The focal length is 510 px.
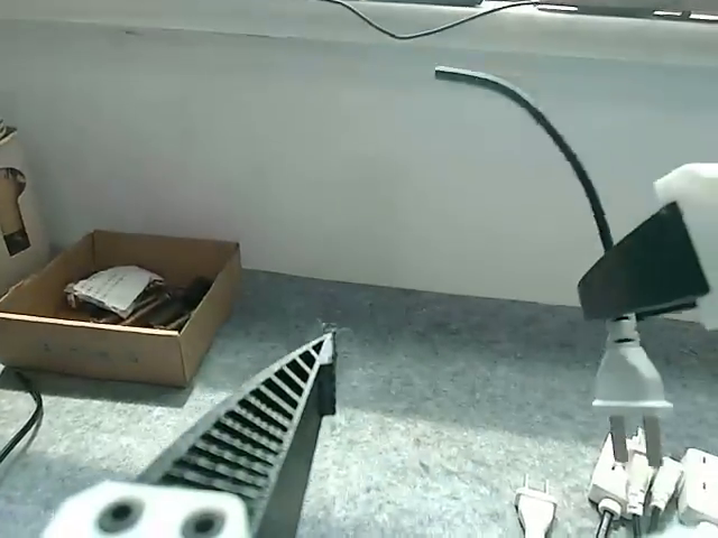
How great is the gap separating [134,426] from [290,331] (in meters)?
0.145

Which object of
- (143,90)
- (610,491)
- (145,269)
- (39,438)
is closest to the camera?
(610,491)

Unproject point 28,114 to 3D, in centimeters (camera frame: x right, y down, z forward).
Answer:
(-31.5, -14.8, 48.4)

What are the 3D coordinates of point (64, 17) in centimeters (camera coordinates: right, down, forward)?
(-24.0, -20.6, 41.2)

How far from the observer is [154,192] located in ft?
1.675

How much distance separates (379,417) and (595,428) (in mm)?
154

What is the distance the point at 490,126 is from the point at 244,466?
0.406 meters

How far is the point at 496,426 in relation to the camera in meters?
0.362

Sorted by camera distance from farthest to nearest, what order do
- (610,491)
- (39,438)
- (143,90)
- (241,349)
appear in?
(143,90), (241,349), (39,438), (610,491)

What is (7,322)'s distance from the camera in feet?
1.200

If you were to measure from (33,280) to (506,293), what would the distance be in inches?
17.10

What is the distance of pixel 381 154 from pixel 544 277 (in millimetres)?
204

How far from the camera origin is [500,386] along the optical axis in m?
0.399

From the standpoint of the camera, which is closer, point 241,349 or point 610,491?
point 610,491

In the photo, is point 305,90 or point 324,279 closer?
point 305,90

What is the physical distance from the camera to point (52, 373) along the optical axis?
15.36 inches

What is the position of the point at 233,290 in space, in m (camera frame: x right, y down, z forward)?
(-0.119, 0.020, 0.485)

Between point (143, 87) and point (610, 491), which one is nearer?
point (610, 491)

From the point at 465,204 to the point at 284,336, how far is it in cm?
20.7

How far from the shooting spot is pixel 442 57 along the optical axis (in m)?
0.416

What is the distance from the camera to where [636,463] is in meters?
0.308

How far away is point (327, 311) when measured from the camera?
18.77 inches

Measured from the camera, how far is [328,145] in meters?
0.465
